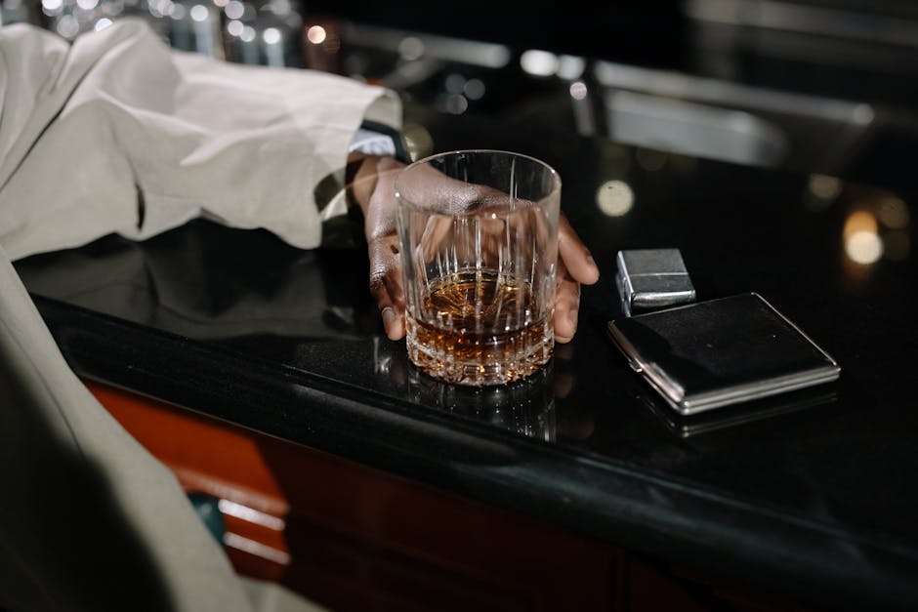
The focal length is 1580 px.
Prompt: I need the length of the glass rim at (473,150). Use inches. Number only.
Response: 3.2

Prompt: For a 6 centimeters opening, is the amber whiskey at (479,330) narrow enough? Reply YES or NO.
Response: NO.

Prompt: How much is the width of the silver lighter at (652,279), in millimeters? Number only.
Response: 43

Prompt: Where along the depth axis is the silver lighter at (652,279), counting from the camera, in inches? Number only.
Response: 33.7

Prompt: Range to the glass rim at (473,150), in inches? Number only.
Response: 34.0

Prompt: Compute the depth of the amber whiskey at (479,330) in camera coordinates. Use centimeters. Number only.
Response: 78.9

